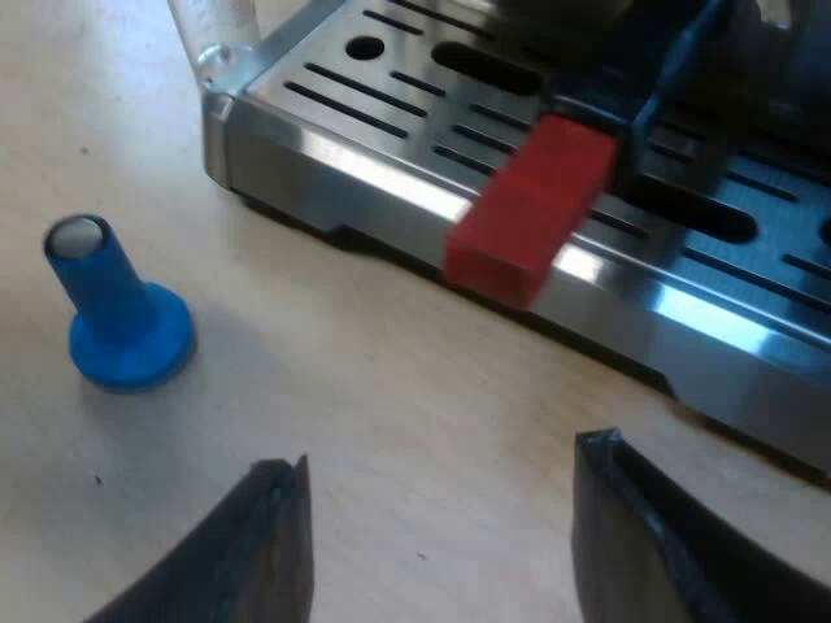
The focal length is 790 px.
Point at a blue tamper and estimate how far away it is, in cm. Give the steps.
Position in the image: (117, 318)
Opposite edges: (100, 216), (144, 387)
Size in the image = √((144 − 100)² + (387 − 216)²) = 177 px
Physical size ≈ 7.3 cm
Depth = focal length × physical size ÷ size in the image = 790 × 7.3 ÷ 177 = 32.6 cm
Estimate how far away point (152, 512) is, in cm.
30.5
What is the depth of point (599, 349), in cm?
34.3
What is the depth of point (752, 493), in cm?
30.4
